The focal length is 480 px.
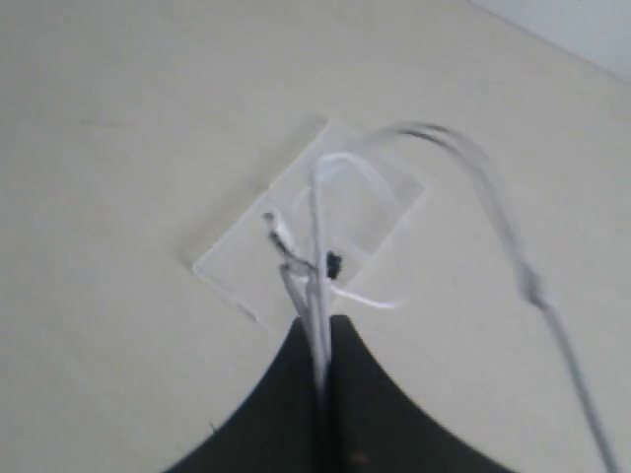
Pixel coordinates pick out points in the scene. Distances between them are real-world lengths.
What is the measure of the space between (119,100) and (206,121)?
0.286 ft

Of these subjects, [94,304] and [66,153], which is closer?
[94,304]

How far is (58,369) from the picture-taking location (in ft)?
1.207

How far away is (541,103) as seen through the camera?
464mm

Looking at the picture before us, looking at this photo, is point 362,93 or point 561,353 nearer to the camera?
point 561,353

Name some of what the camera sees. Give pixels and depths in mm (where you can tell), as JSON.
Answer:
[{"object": "strands", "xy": [320, 256]}, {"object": "case", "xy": [237, 258], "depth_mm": 400}]

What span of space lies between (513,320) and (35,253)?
389 millimetres

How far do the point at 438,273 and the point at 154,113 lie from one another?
0.967 ft

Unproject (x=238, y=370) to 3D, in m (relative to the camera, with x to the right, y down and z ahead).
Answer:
(-0.057, 0.115, 0.367)

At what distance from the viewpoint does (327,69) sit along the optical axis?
47.9cm

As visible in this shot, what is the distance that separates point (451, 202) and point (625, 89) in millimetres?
215

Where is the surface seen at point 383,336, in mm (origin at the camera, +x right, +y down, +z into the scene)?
(53, 92, 377)

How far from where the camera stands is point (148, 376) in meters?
0.365

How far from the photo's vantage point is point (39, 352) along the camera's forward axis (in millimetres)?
373

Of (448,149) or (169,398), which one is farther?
(448,149)

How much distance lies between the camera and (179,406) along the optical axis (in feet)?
1.172

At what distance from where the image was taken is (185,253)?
0.402 metres

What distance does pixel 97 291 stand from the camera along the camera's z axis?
0.391 metres
